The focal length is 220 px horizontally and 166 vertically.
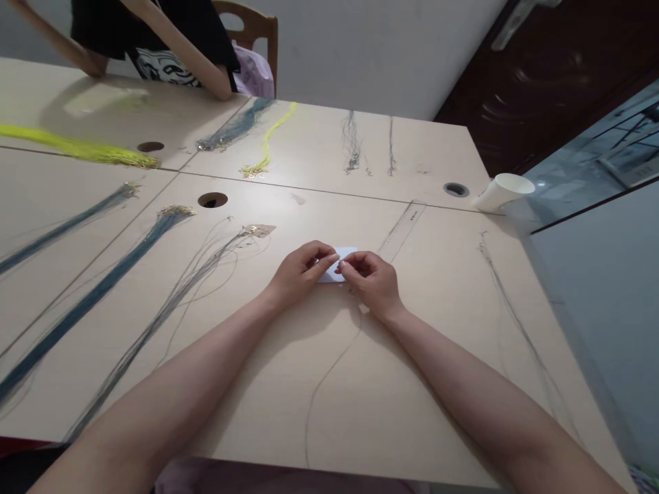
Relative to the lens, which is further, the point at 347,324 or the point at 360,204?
the point at 360,204

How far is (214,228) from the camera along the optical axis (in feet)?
1.224

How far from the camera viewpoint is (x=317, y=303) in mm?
314

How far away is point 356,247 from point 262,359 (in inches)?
9.80

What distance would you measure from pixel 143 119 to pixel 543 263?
2.247 metres

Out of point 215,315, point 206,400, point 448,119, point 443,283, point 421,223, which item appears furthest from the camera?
point 448,119

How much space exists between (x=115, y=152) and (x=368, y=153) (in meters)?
0.558

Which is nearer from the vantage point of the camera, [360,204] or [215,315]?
[215,315]

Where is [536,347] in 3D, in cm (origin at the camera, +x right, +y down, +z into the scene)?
(29.9, 19.2, 31.5)

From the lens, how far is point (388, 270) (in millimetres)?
281

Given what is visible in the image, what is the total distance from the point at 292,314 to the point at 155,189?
0.404 m

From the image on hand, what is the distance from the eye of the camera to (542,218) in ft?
5.666

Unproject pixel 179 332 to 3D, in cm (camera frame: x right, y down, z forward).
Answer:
(-19.1, 14.6, 27.5)

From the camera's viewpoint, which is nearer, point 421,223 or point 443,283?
point 443,283

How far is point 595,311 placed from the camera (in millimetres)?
1300

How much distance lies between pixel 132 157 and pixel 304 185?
0.362 metres

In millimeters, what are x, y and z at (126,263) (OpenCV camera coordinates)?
(-301, 33, 320)

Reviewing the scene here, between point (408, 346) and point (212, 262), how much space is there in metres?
0.313

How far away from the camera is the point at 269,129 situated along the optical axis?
0.578 meters

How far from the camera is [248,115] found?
1.968 feet

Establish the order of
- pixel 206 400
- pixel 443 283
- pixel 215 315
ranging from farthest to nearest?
pixel 443 283 → pixel 215 315 → pixel 206 400

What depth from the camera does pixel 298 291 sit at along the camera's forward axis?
263 mm

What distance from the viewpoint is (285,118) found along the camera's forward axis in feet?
2.034
